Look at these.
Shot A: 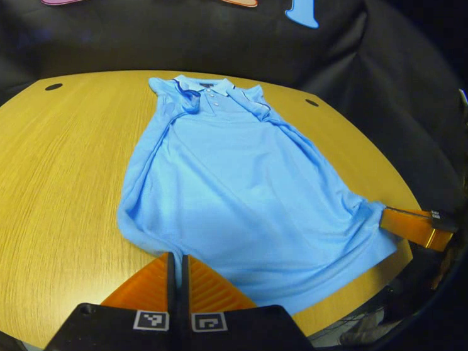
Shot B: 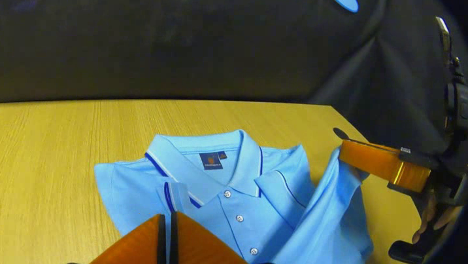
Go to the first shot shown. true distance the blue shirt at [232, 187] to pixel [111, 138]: 18.9 centimeters
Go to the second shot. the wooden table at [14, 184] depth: 11.8 centimeters
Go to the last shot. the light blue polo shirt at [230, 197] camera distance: 22.8 centimeters
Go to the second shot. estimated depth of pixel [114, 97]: 29.8 centimeters
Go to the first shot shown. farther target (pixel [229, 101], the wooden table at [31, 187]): pixel [229, 101]
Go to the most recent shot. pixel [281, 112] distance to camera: 46.8 centimeters
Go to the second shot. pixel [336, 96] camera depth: 66.0 centimeters
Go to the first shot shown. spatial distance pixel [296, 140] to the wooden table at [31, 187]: 42.4 centimeters
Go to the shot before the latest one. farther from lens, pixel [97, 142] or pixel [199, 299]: pixel [97, 142]
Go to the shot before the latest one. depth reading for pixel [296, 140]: 36.2 centimeters
